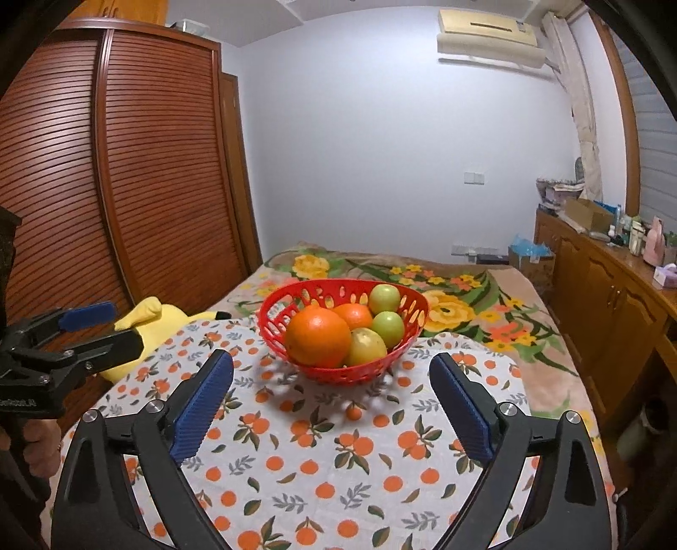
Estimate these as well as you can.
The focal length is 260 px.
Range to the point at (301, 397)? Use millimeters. 346 millimeters.
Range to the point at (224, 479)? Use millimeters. 220 millimeters.
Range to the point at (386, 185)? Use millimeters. 1989 millimeters.
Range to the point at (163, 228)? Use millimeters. 902 millimeters.
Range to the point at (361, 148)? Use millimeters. 1907 millimeters.
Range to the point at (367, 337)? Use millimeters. 333 millimeters.
